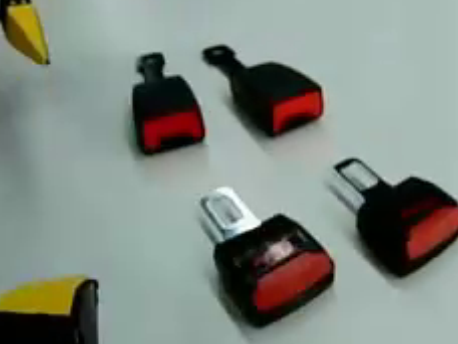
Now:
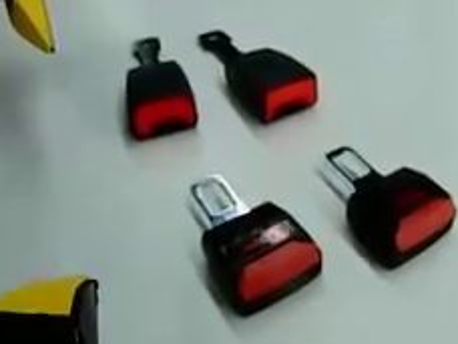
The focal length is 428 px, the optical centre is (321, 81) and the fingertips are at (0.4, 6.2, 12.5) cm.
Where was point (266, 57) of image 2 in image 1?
[270, 70]
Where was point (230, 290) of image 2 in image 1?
[243, 302]
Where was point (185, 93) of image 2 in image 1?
[192, 108]
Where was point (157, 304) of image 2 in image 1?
[170, 317]
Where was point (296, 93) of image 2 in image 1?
[302, 106]
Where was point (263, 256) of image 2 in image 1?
[276, 268]
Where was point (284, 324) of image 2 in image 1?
[297, 334]
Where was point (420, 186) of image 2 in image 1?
[429, 194]
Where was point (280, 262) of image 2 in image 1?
[293, 273]
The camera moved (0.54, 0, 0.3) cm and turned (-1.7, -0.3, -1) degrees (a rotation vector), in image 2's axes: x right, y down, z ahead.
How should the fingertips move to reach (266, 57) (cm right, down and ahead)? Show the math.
Match in image 1: (270, 70)
Lens distortion: small
Corrected for the turn = (270, 70) rotated by (1.7, 0.3, 1) degrees = (273, 56)
Shift in x = 273 - 266 = 7 px, too small to triangulate
Depth ≈ 34.6 cm
Right of the camera = (x - centre x) · depth / focal length = (266 - 321) · 34.6 / 428 = -4.4 cm
Down from the camera = (y - centre y) · depth / focal length = (57 - 81) · 34.6 / 428 = -1.9 cm
From the fingertips = (right, down, depth) - fingertips = (-4.4, -1.9, 34.6) - (0.4, 6.2, 12.5) = (-4.8, -8.1, 22.1) cm
Between the fingers? no
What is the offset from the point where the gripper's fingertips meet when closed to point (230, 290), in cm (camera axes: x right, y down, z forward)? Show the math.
Match in image 1: (243, 302)
Lens distortion: large, but it has little effect on this depth
Corrected for the turn = (243, 302) rotated by (1.7, 0.3, 1) degrees = (243, 285)
Shift in x = 243 - 230 = 13 px
Pixels from centre = 243 - 321 = -78 px
Depth = (focal length · move right - pixels from centre · move ahead) / shift = (428 · 0.54 - (-78) · 0.3) / 13 = (231.12 - (-23.4)) / 13 = 254.52 / 13 = 19.6 cm
Right of the camera ≈ -4.6 cm
Down from the camera ≈ 10.7 cm
From the fingertips = (right, down, depth) - fingertips = (-4.6, 10.7, 19.6) - (0.4, 6.2, 12.5) = (-5.0, 4.5, 7.1) cm
Between the fingers? no
